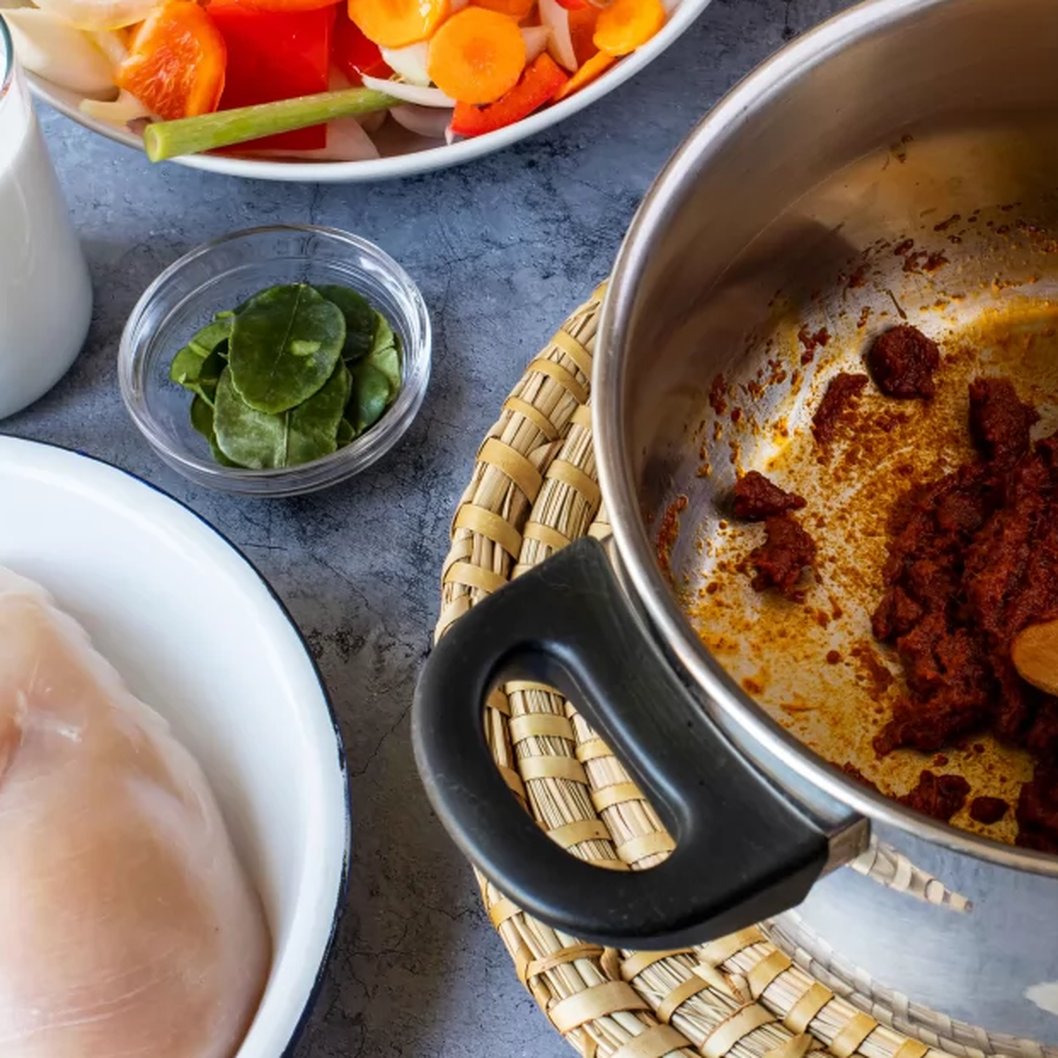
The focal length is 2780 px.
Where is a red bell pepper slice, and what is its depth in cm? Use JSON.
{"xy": [273, 63], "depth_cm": 68.5}
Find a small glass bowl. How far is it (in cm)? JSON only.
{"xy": [234, 287], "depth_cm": 68.8}
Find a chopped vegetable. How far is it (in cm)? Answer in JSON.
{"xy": [256, 123], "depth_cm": 66.6}
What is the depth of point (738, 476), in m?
0.64
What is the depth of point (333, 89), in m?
0.69
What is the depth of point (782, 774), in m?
0.49
